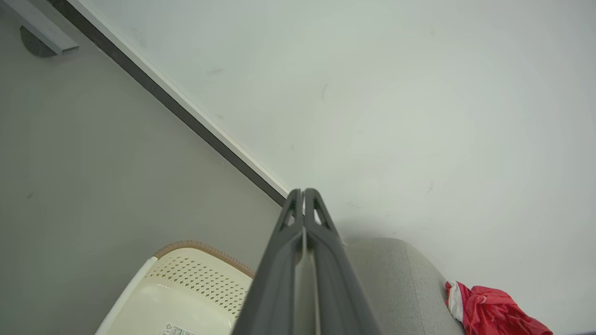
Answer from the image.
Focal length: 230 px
**Question:** What's the straight distance from pixel (x=298, y=70) over to pixel (x=192, y=90) (millimetres)?
**Answer:** 292mm

**Question:** From the camera, how far is pixel (x=74, y=292) (millimetres)?
**Answer:** 343mm

**Question:** distance from camera to pixel (x=525, y=272) (millimetres)?
**Answer:** 836mm

**Question:** Estimate depth: pixel (x=551, y=109). [millimetres]
**Answer:** 488mm

**Question:** Estimate the distance from the camera to pixel (x=238, y=90). [millimetres]
**Answer:** 583mm

**Question:** Along the camera's depth axis, how much farther is pixel (x=192, y=90) than pixel (x=79, y=153) (millimetres)?
**Answer:** 169mm

